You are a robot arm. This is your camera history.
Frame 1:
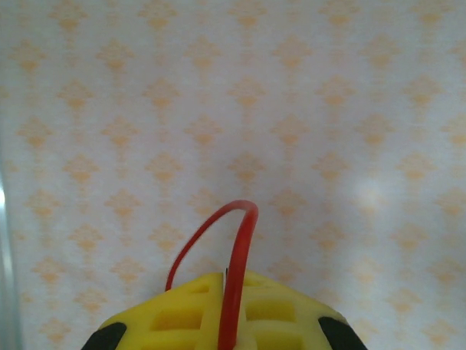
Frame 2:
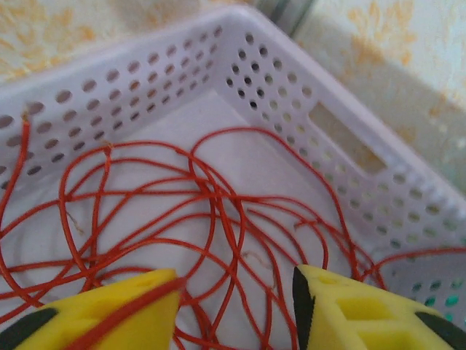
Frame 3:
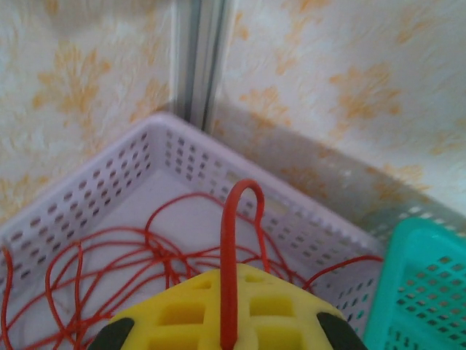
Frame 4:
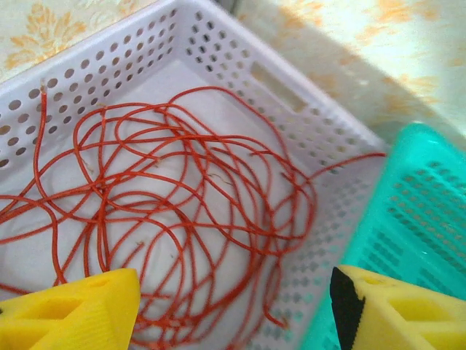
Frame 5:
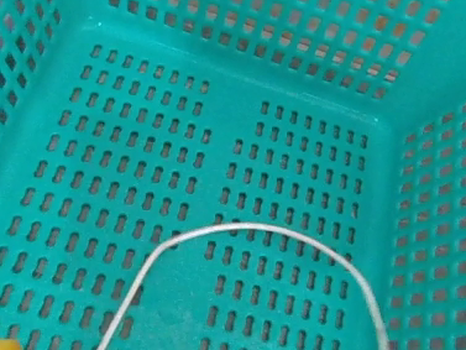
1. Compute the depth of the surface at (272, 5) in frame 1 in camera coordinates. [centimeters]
46.8 cm.
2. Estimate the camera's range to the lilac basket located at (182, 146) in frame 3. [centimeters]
28.8 cm.
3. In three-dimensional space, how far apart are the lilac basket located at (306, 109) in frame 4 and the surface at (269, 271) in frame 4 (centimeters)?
16.0 cm.
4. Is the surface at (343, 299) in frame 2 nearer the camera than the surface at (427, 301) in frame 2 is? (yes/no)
Yes.
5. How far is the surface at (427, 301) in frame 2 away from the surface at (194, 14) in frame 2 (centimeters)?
25.3 cm.
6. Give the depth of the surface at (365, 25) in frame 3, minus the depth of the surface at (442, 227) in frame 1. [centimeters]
-33.2 cm.
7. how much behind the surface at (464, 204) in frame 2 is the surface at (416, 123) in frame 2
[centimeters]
5.2 cm.
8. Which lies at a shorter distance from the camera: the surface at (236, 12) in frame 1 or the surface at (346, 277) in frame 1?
The surface at (236, 12) in frame 1.
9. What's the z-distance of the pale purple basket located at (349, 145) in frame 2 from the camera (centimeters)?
21.4 cm.
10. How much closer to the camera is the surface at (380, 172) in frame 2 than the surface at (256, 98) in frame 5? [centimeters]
7.6 cm.
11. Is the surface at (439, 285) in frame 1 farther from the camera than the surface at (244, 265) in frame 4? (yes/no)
Yes.
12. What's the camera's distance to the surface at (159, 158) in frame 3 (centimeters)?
31.7 cm.
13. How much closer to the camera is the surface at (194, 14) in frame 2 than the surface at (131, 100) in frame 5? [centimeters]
7.9 cm.
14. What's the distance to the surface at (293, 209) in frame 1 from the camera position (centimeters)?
52.7 cm.
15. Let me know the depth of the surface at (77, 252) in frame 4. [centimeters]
22.5 cm.
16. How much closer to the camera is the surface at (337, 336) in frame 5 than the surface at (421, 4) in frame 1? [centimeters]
23.3 cm.
